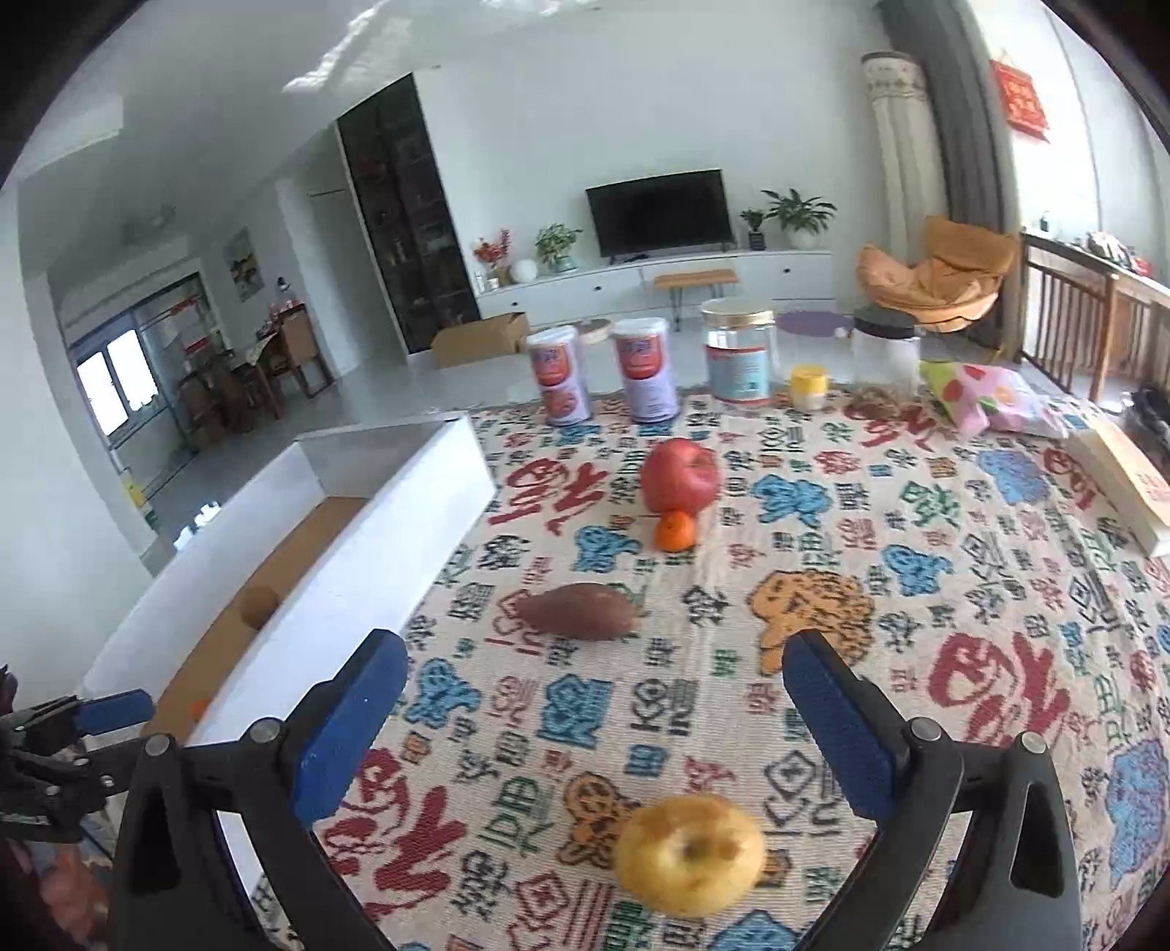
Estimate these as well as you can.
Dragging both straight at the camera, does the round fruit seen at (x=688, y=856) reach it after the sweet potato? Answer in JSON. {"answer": "no"}
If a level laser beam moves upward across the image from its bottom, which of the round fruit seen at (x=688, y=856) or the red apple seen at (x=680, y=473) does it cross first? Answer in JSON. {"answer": "the round fruit"}
